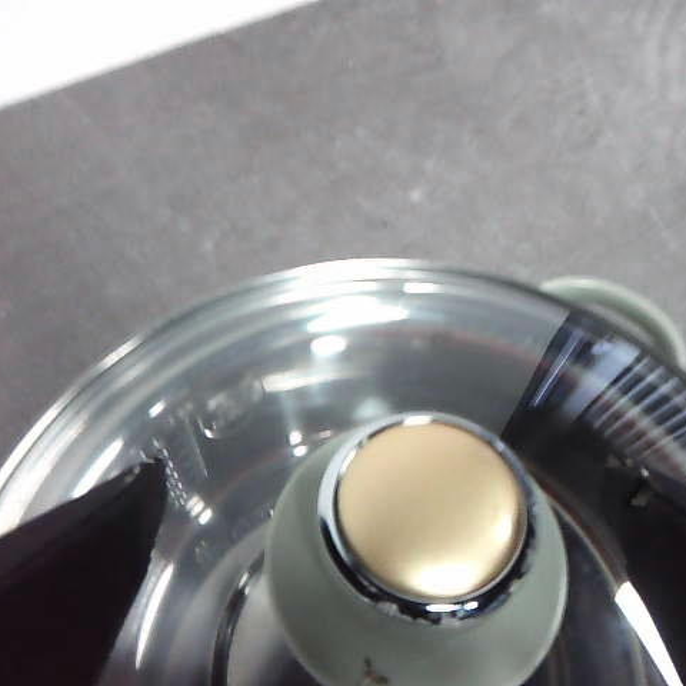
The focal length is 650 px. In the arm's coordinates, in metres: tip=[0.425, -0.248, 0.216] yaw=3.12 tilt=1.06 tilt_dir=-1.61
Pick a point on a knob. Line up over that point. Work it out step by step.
Knob: pixel (419, 549)
Spot straight below the gripper: (385, 492)
Offset right in the picture ≈ 0.007 m
Offset up in the picture ≈ -0.012 m
Picture right, in the arm's axes = (cos(yaw), sin(yaw)) = (cos(3.12), sin(3.12)) = (-1.000, 0.022)
Picture up, in the arm's axes = (-sin(yaw), cos(yaw)) = (-0.022, -1.000)
Move = offset right * picture right + offset up * picture up = 0.007 * (-1.000, 0.022) + (-0.012) * (-0.022, -1.000) = (-0.007, 0.012) m
Goal = tip + move = (0.425, -0.248) + (-0.007, 0.012) = (0.418, -0.236) m
Length of the move = sqrt((-0.007)^2 + 0.012^2) = 0.014 m
Lined up before the move (within 0.02 m)? 0.014 < 0.02, so yes
